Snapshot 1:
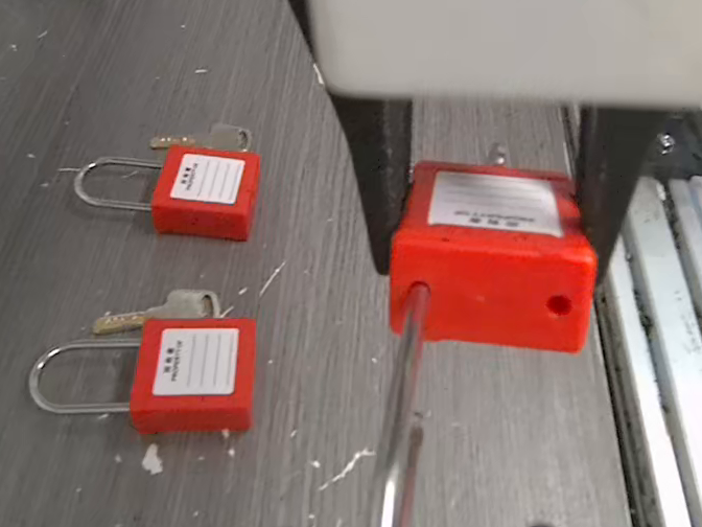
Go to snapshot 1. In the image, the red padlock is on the right.
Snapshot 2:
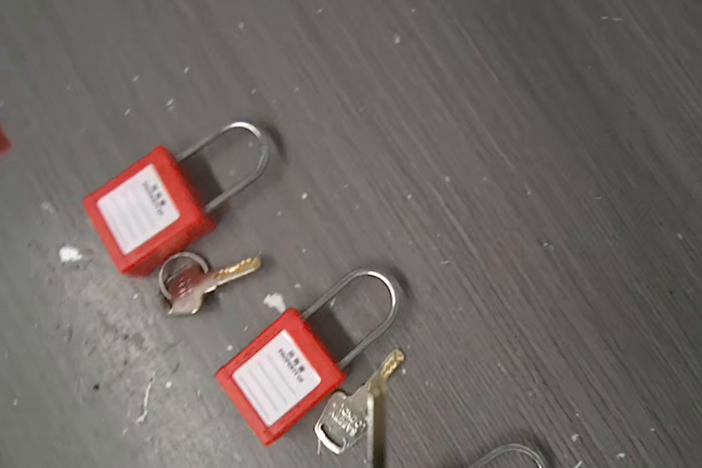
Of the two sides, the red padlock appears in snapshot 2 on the left.
